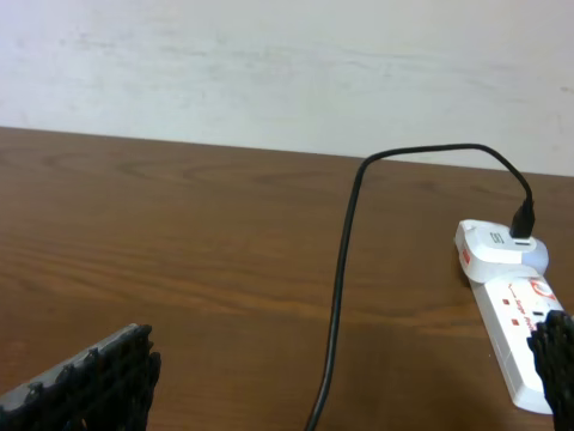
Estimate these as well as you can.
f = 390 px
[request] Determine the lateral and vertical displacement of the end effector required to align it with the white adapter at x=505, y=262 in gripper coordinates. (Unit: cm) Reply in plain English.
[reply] Move the gripper 14.2 centimeters to the right and 9.9 centimeters down.
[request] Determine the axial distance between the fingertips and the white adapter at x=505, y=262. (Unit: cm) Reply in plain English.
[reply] About 20.4 centimeters along the axis.
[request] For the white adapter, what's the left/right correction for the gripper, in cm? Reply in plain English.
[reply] Maybe 14.2 centimeters to the right.
